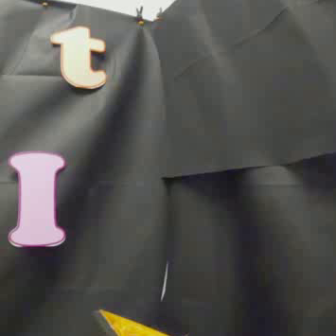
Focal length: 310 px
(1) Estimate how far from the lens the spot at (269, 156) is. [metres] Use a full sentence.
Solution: The distance from the camera to the spot at (269, 156) is 0.693m.
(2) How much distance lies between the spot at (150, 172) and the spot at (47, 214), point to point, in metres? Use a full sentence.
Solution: The distance from the spot at (150, 172) to the spot at (47, 214) is 0.348m.
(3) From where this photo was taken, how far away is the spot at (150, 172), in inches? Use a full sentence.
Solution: The estimated depth of the spot at (150, 172) from the camera is 37.7in.
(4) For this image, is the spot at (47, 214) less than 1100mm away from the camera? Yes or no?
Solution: Yes.
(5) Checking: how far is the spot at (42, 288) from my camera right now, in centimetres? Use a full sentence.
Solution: From the lens, the spot at (42, 288) is about 77.6cm away.
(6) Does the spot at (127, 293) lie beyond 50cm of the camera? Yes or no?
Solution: Yes.
